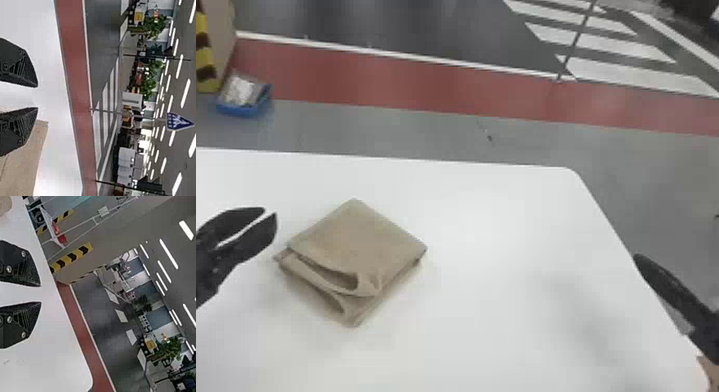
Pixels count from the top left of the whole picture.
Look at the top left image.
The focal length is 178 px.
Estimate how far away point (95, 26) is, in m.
3.539
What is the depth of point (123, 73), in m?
8.361
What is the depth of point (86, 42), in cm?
321.0
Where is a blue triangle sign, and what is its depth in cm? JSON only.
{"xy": [180, 122], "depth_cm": 320.5}
